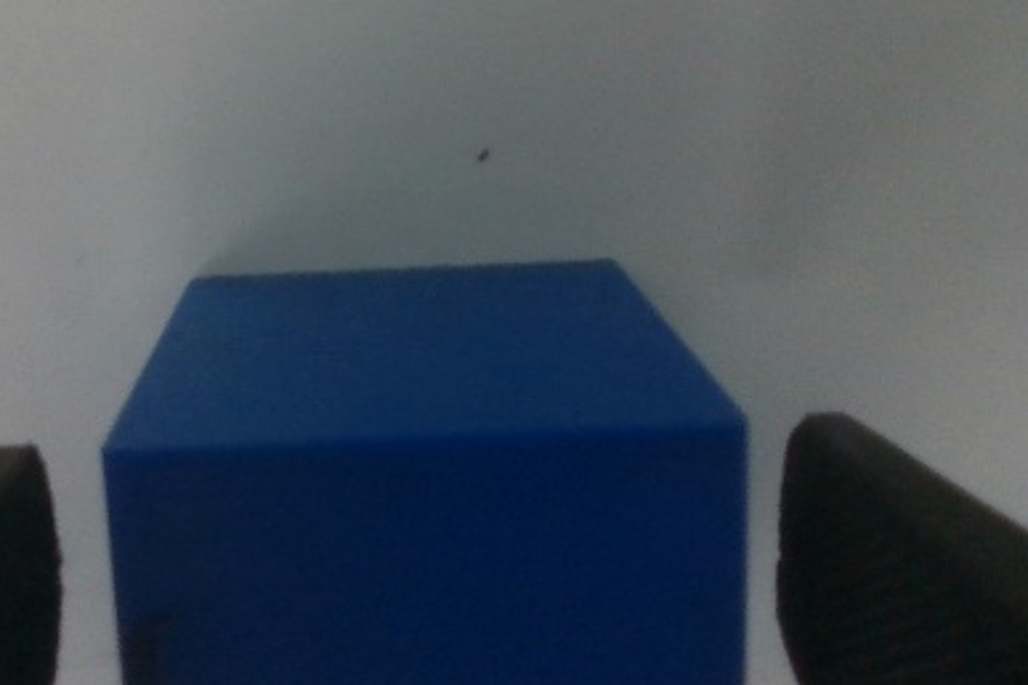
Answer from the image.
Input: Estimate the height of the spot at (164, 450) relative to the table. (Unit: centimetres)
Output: About 5.5 centimetres
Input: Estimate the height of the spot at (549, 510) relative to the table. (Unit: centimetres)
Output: About 5.5 centimetres
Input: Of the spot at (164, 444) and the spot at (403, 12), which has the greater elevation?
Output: The spot at (164, 444)
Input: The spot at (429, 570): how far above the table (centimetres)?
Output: About 5.6 centimetres
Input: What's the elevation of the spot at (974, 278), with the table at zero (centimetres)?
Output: About 0.0 centimetres
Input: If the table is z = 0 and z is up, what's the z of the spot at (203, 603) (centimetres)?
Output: About 5.6 centimetres
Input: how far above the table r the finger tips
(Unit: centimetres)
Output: About 3.6 centimetres
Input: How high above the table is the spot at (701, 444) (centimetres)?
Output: About 5.2 centimetres
